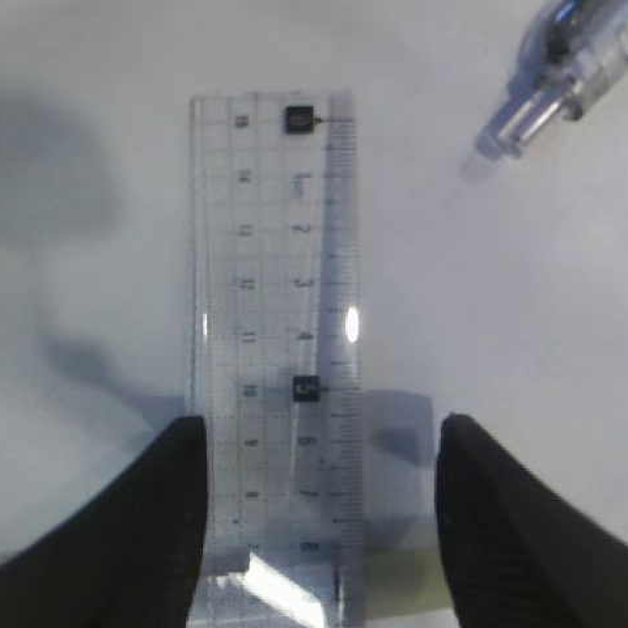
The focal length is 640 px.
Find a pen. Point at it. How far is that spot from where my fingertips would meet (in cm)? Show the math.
Where the fingertips would meet: pixel (322, 462), depth ≈ 12.0 cm
Pen: pixel (595, 38), depth ≈ 11.0 cm
Ahead = object depth - fingertip depth = 11.0 - 12.0 = -1.0 cm
Right of the fingertips ≈ 4.6 cm
Down from the fingertips ≈ -7.5 cm
Total distance = √(ahead² + right² + down²) = √((-1.0)² + 4.6² + (-7.5)²) = 8.9 cm
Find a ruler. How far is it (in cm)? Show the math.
Pixel: (276, 393)
Opposite edges: (191, 361), (357, 360)
Size in pixels = √((357 - 191)² + (361 - 360)²) = 166 px
Actual size ≈ 3.2 cm
Depth = focal length × actual size / size in pixels = 640 × 3.2 / 166 = 12.3 cm
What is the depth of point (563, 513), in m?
0.084
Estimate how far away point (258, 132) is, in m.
0.118
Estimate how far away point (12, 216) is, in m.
0.120
